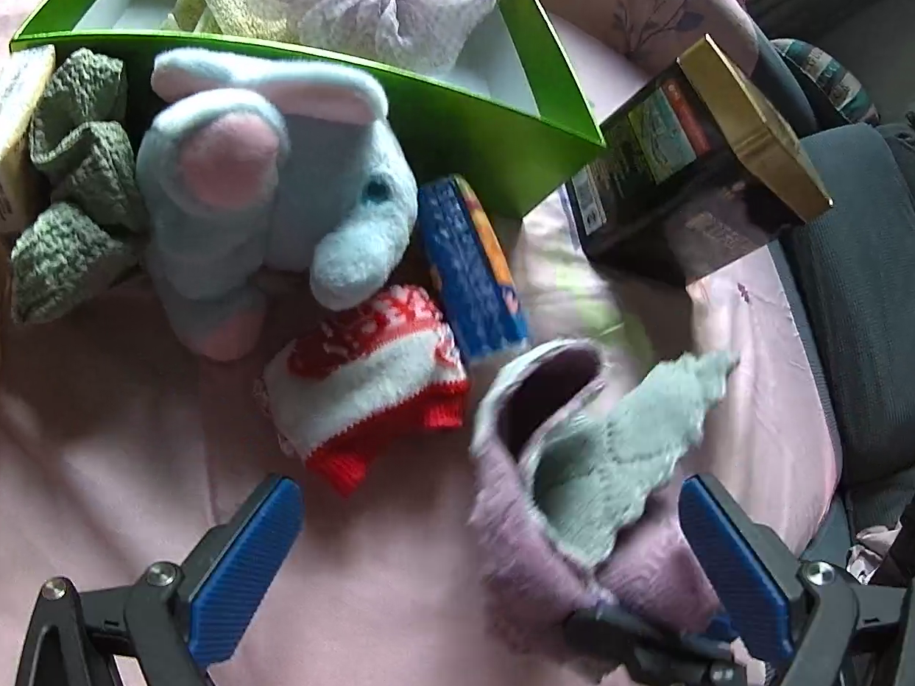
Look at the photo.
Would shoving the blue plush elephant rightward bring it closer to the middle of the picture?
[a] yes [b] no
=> a
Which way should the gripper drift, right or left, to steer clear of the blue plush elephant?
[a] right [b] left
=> a
